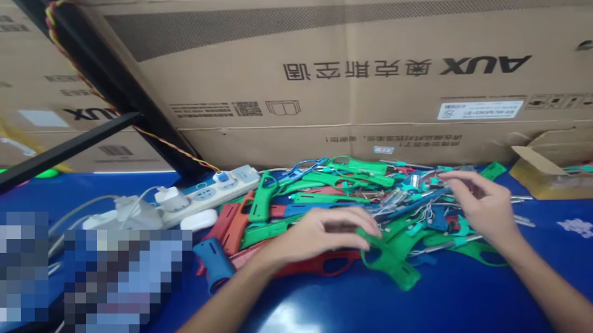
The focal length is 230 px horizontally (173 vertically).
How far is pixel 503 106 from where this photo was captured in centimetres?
32.9

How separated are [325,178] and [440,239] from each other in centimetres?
25.7

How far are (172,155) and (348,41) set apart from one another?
0.482 metres

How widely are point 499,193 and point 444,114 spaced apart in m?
0.207

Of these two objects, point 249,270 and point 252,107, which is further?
point 252,107

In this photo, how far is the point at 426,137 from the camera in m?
0.433

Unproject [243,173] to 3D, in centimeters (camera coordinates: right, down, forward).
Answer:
(-10.9, 1.6, 57.4)

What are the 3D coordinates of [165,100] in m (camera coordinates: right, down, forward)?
(-0.232, -0.164, 0.471)

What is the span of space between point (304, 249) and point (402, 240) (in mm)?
171

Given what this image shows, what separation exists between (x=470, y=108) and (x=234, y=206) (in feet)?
1.687

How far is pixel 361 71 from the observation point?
13.03 inches

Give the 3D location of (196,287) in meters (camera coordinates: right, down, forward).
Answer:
(-0.132, 0.224, 0.428)

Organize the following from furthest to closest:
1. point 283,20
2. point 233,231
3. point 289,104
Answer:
point 233,231 > point 289,104 > point 283,20

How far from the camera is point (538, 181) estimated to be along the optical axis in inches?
14.61

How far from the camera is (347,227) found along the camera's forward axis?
0.346 m

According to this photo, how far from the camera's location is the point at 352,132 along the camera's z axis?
459 mm

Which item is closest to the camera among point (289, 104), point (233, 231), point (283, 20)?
point (283, 20)

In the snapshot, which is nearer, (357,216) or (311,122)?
(357,216)

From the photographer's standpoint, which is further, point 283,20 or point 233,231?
point 233,231

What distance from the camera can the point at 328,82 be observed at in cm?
36.2

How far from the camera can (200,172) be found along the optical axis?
2.063ft

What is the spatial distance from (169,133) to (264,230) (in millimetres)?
325

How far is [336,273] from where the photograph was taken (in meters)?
0.382
